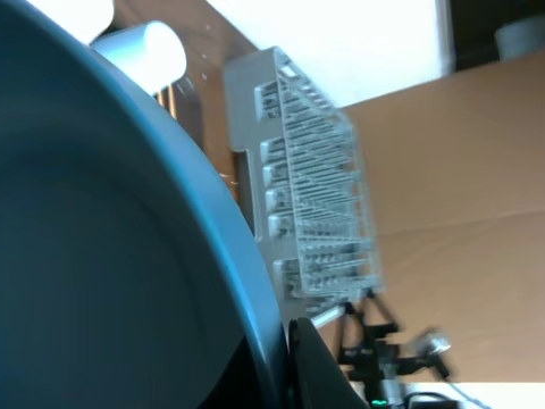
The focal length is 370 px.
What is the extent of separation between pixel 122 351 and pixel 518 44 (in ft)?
3.773

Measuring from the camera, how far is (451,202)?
0.964 m

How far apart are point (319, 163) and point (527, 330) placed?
0.640 m

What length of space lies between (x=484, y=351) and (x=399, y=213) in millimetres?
402

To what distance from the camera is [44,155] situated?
0.123 metres

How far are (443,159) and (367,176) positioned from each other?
210mm

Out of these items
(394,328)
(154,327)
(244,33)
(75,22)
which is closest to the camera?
(154,327)

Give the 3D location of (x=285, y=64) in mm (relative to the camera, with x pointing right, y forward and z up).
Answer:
(23, 635, 241)

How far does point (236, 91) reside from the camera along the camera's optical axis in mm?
621

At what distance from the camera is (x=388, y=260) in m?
1.019

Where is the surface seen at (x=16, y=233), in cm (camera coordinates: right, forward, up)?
(-9.2, 13.4, -1.0)

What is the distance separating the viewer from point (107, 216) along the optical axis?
0.121 m

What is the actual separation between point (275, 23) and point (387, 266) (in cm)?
68.3

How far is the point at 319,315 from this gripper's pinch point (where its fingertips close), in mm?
671

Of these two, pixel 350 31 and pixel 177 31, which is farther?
pixel 350 31

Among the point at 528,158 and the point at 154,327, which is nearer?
the point at 154,327

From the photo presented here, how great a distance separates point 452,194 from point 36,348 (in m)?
1.006

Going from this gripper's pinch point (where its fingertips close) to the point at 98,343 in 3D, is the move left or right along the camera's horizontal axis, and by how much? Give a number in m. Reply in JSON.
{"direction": "left", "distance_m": 0.062}

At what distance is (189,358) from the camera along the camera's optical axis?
0.116m

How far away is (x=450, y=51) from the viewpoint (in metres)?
0.917

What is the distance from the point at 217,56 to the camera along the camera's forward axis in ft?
2.057

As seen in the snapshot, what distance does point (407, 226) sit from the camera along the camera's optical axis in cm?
100.8

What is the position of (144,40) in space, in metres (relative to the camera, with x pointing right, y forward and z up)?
(-0.123, 0.357, 0.158)

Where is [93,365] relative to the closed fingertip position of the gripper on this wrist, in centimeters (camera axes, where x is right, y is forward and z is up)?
(-6.5, 3.6, -2.3)

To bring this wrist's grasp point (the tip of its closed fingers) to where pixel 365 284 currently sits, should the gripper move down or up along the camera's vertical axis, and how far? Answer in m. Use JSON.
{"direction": "down", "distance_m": 0.178}

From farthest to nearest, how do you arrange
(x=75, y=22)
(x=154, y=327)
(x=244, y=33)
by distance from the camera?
(x=244, y=33) > (x=75, y=22) > (x=154, y=327)

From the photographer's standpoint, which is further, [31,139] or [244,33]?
[244,33]
